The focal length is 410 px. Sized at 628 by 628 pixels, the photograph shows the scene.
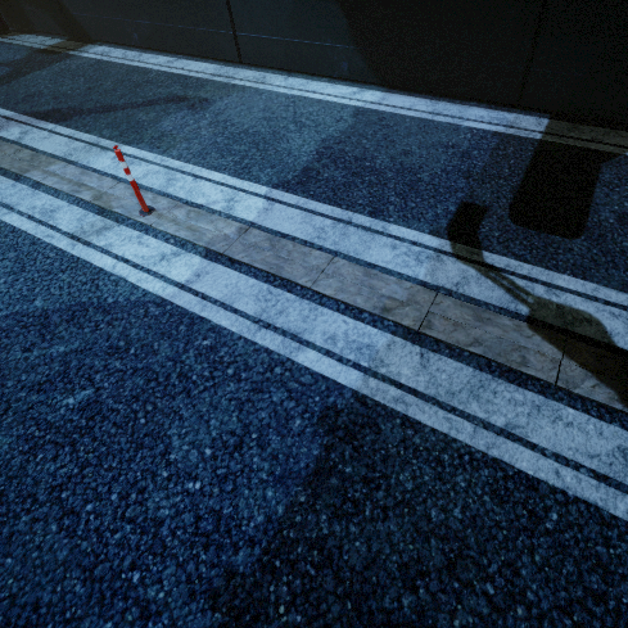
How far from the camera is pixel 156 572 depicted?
9.98 feet

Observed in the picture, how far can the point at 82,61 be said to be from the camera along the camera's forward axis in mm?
10012

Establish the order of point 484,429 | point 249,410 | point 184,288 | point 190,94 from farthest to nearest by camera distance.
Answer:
point 190,94
point 184,288
point 249,410
point 484,429

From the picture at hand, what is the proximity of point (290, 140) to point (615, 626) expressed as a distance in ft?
21.6

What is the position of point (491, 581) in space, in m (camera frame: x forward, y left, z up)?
(2.78, -1.15, -1.71)

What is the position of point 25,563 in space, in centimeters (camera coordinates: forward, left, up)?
(317, 203, -173)

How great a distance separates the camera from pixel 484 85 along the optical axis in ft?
21.5

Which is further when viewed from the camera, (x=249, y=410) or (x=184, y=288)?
(x=184, y=288)

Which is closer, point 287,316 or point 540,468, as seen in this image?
point 540,468

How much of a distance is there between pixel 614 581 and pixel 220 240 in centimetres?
472

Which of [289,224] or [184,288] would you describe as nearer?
[184,288]

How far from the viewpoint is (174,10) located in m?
8.81

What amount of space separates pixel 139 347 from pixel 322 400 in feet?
6.43

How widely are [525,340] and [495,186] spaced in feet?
8.27

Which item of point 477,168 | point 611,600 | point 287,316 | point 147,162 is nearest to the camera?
point 611,600

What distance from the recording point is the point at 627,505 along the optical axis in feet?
9.62

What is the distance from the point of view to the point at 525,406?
11.3 feet

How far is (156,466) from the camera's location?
11.4 feet

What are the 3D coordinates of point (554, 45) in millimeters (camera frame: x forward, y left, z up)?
(5650, -3595, 4025)

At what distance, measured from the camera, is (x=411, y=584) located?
2.82 meters

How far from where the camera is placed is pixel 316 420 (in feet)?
11.7

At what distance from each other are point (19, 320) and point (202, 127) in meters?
4.38

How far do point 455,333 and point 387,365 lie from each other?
29.5 inches
